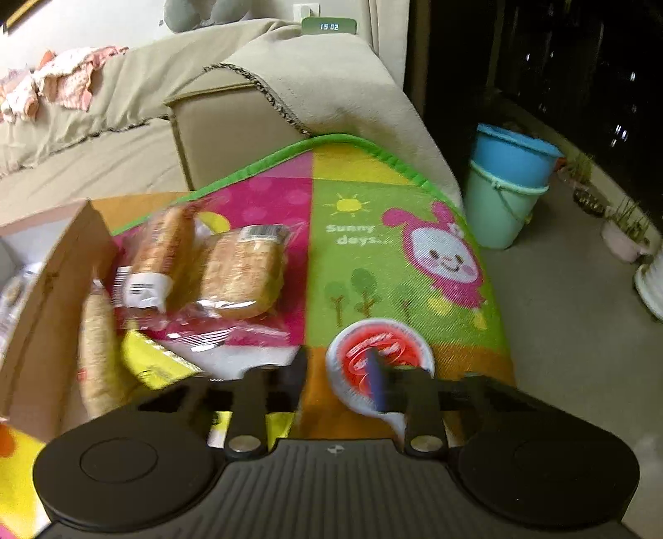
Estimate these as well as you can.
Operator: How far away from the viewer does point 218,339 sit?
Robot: 7.1 in
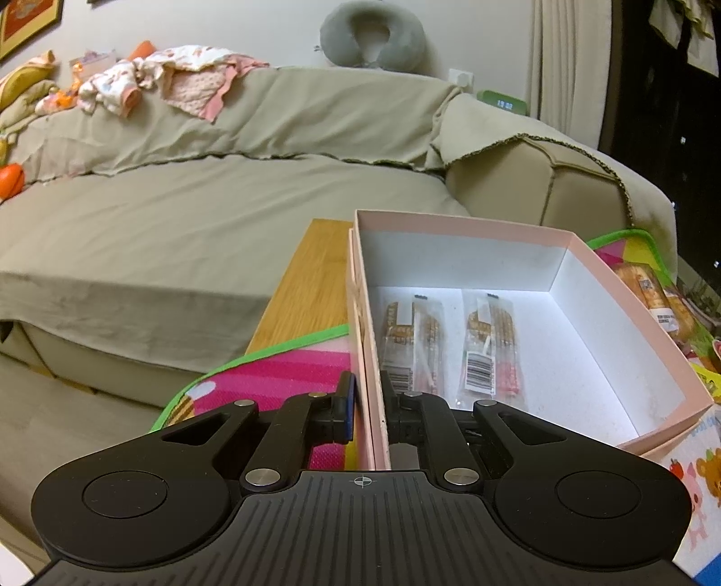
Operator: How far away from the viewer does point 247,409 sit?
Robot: 3.4 in
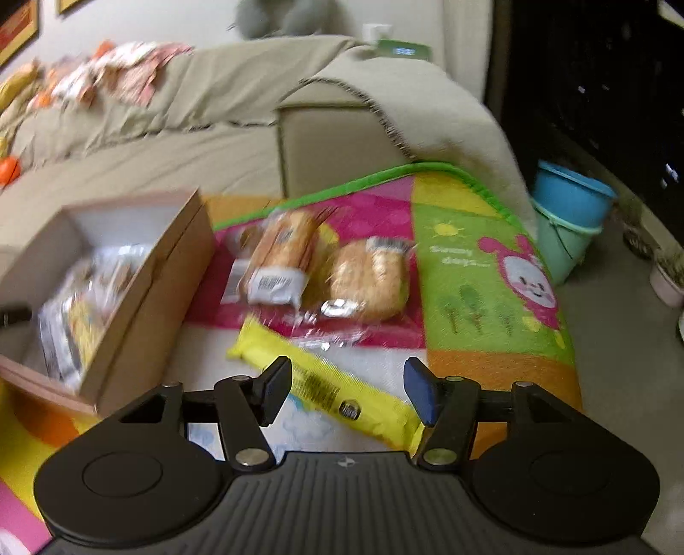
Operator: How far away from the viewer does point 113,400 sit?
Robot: 5.2 in
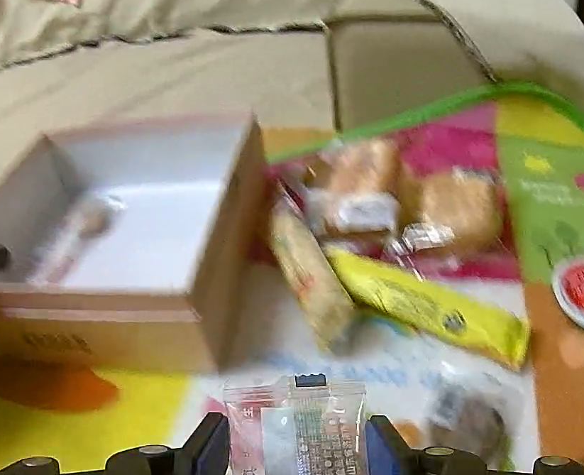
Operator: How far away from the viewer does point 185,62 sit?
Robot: 35.4 in
